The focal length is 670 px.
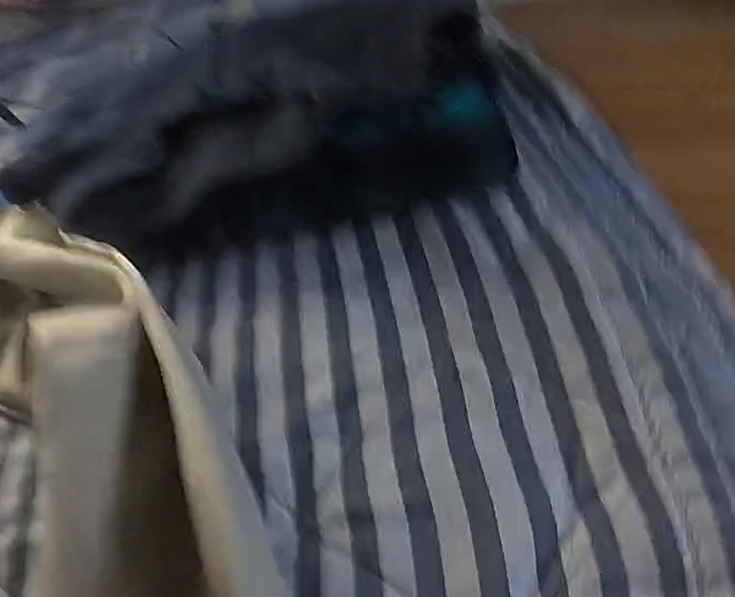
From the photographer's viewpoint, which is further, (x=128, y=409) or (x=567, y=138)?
(x=567, y=138)

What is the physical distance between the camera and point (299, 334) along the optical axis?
0.30 meters

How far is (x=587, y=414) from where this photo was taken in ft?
0.80

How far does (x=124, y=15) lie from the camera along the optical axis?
99.5 cm

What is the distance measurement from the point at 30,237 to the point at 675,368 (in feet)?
1.13

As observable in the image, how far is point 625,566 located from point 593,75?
3.918 feet

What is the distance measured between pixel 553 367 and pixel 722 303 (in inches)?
4.10

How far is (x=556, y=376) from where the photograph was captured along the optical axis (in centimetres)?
26.0

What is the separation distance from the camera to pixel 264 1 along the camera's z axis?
0.84 m

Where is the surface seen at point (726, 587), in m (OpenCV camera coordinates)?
(0.123, 0.084, 0.183)

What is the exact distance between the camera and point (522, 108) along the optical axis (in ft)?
1.40

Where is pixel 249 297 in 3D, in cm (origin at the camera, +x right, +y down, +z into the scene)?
(-5.8, -0.1, 32.7)

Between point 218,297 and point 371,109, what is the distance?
12.5cm

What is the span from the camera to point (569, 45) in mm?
1325

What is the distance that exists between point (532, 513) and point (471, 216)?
168 millimetres

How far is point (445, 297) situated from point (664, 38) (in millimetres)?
1348

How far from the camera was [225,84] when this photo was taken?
378 millimetres

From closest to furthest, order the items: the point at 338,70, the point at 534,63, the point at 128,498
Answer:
the point at 128,498 < the point at 338,70 < the point at 534,63

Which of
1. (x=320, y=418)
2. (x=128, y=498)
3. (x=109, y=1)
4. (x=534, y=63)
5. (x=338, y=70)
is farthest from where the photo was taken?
(x=109, y=1)

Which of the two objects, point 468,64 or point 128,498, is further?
point 468,64

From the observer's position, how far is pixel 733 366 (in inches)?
10.15

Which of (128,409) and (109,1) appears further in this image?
(109,1)

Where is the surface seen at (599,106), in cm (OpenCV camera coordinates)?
(41.5, -35.4, 110.9)
